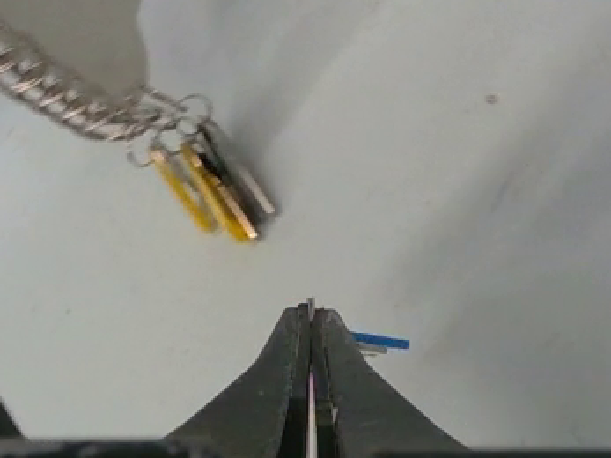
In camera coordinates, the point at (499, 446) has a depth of 23.3 cm.
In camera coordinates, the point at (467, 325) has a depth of 24.9 cm.
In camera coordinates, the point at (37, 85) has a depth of 21.6 cm.
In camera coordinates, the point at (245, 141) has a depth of 31.6 cm.
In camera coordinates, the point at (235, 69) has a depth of 33.1 cm.
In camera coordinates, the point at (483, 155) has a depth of 26.4 cm.
